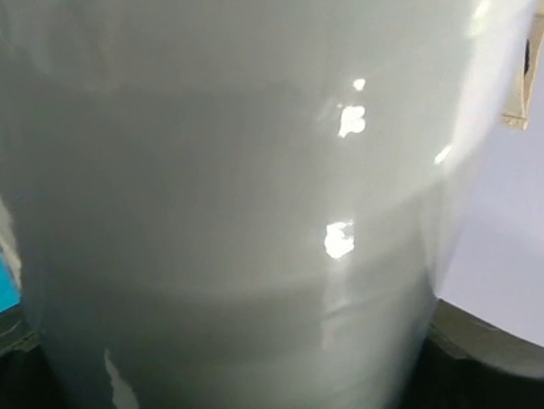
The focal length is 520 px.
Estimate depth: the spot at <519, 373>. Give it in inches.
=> 2.6 in
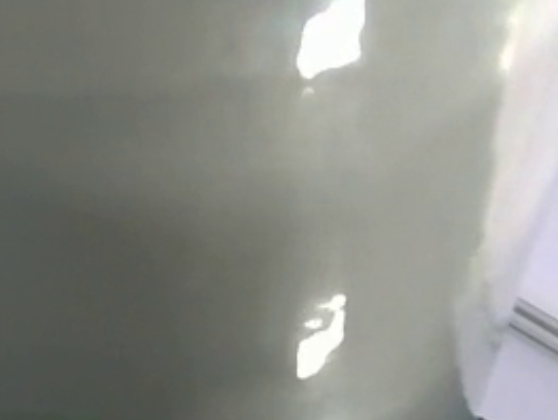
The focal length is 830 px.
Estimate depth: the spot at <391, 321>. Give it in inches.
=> 2.5 in
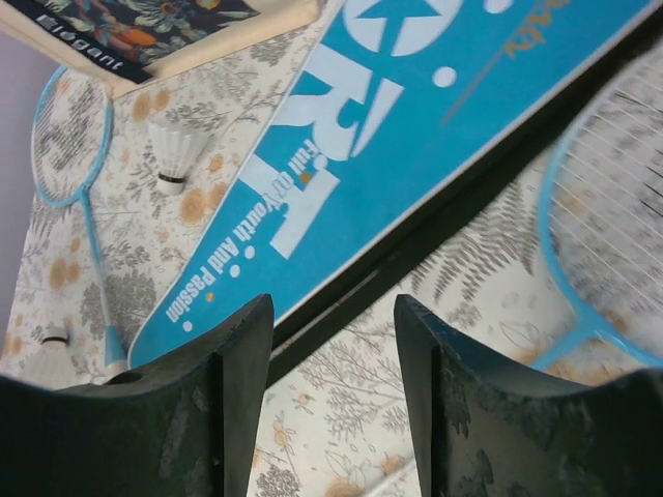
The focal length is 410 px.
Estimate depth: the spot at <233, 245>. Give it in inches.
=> 15.2 in
